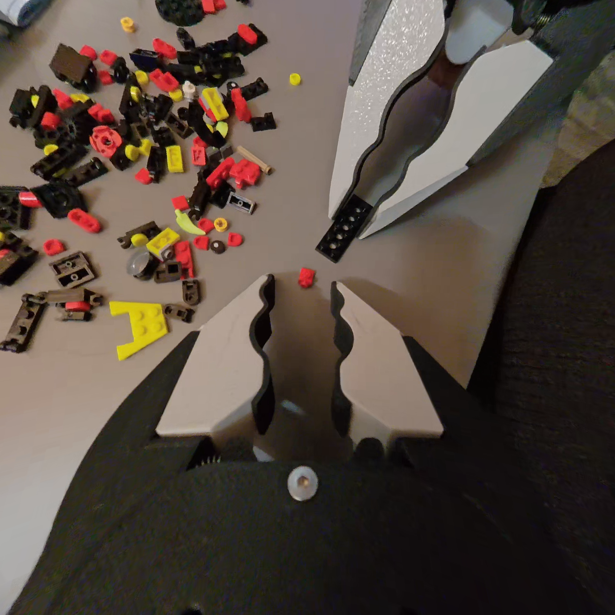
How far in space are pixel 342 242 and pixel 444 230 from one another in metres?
0.08

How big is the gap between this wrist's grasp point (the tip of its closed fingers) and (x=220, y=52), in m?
0.17

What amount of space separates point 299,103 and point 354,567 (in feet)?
0.77

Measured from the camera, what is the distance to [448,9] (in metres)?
0.11

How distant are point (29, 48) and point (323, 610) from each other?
0.978 feet

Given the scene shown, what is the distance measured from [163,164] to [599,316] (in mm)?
236

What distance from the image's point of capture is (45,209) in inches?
5.61

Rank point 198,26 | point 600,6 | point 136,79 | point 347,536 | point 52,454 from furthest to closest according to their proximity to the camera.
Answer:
point 198,26
point 136,79
point 52,454
point 600,6
point 347,536

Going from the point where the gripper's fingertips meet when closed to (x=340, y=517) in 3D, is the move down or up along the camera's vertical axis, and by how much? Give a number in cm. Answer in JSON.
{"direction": "down", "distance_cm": 5.2}

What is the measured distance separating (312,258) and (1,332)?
0.535ft

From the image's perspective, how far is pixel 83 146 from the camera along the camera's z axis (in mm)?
151

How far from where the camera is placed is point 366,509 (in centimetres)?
4.7

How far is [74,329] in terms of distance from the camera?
132mm

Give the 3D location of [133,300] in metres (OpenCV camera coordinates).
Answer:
(-0.094, -0.004, 0.140)

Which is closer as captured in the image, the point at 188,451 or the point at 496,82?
the point at 188,451

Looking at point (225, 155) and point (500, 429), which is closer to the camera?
point (500, 429)

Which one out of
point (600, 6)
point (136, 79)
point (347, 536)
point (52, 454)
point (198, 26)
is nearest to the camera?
point (347, 536)

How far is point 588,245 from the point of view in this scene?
13.2 centimetres

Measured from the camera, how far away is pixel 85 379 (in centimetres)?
12.8

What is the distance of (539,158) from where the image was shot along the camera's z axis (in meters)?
0.21

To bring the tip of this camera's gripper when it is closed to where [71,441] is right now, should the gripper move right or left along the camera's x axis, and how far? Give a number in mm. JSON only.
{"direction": "left", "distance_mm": 111}

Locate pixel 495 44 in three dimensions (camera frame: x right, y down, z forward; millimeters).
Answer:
(84, -118, 116)

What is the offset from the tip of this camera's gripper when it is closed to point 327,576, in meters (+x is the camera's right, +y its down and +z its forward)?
(0.003, 0.056, -0.113)

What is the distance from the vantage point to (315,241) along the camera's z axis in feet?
0.54

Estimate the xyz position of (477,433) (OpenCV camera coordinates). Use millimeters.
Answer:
(42, 31, 63)

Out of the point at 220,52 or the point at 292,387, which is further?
the point at 220,52

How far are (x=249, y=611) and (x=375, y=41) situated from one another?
0.579ft
